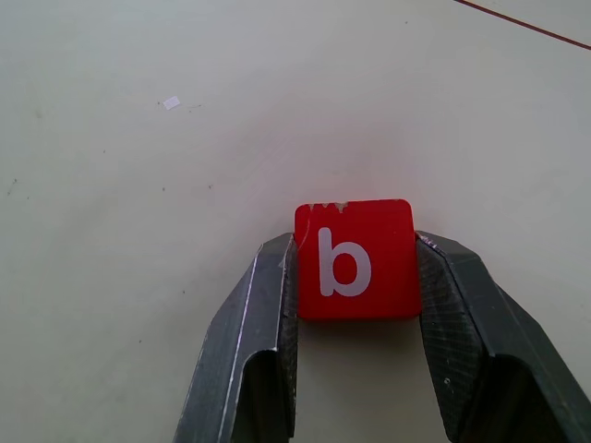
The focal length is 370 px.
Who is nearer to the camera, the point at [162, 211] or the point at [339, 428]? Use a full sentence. When the point at [162, 211] and the point at [339, 428] are compared by distance to the camera, the closer is the point at [339, 428].
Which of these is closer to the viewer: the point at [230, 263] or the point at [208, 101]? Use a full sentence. Out of the point at [230, 263] and the point at [208, 101], closest to the camera is the point at [230, 263].
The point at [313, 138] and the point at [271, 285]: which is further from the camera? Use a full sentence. Of the point at [313, 138] and the point at [271, 285], the more distant from the viewpoint is the point at [313, 138].
